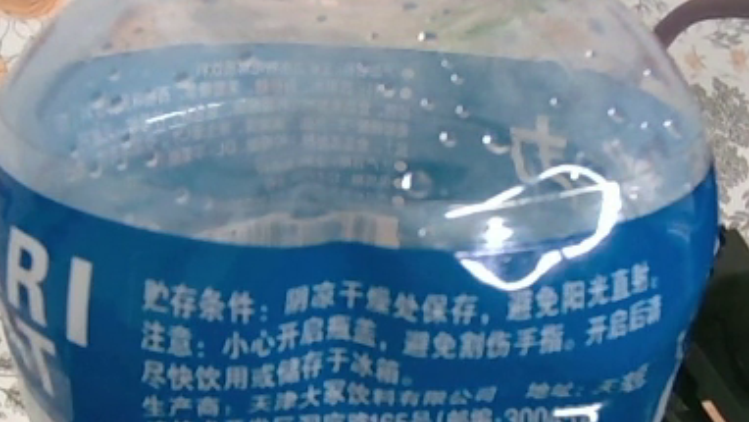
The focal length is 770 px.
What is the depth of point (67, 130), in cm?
6.1
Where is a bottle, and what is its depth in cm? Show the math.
Location: (348, 187)
Opposite edges: (2, 316), (691, 316)
Span in the image = 691 − 2 = 689 px
Physical span ≈ 5.7 cm
Distance from the camera = focal length × physical span ÷ span in the image = 770 × 5.7 ÷ 689 = 6.4 cm
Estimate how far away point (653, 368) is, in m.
0.064
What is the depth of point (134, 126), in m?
0.061
